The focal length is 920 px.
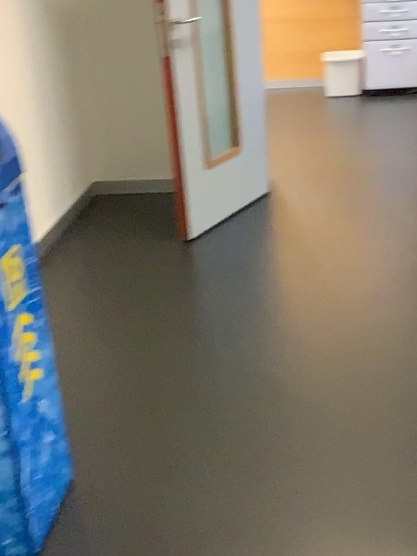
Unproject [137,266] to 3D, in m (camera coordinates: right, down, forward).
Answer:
(-0.32, -0.05, 4.24)

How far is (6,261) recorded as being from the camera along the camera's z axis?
7.39 feet

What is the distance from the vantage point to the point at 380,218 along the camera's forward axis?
4.63 m

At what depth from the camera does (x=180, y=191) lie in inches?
173

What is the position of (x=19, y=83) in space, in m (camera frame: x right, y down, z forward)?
(-0.89, -0.92, 4.49)

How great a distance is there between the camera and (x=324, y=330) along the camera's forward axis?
3.40 m

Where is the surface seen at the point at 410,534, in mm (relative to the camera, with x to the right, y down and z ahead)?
(499, 636, 2237)

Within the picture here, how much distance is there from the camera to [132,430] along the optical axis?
2857 mm

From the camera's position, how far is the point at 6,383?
227 cm

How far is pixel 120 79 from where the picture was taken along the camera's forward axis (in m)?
5.08

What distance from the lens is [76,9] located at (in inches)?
197

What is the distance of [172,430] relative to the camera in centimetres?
284
